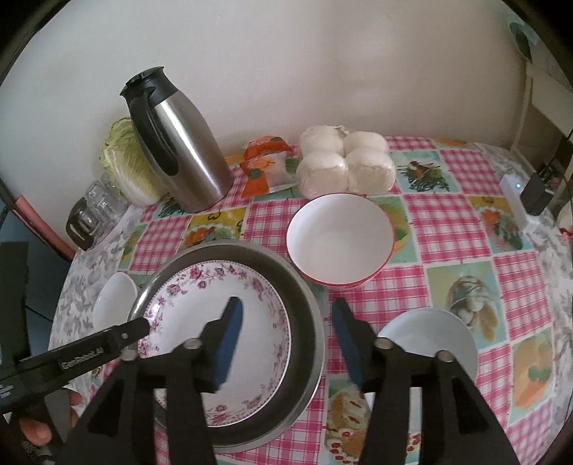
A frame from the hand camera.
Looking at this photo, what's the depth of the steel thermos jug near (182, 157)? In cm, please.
29.8 centimeters.
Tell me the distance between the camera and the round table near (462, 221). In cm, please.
24.7 centimeters.
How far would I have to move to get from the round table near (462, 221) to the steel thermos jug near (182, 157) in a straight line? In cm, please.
44.0 centimeters.
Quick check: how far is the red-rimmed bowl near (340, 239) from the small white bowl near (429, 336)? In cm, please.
15.4 centimeters.
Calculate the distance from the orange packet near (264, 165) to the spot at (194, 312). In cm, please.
24.6 centimeters.
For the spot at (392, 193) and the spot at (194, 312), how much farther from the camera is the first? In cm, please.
6.8 centimeters.
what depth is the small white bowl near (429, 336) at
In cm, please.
16.5 centimeters.
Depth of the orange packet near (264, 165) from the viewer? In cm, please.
34.0 centimeters.
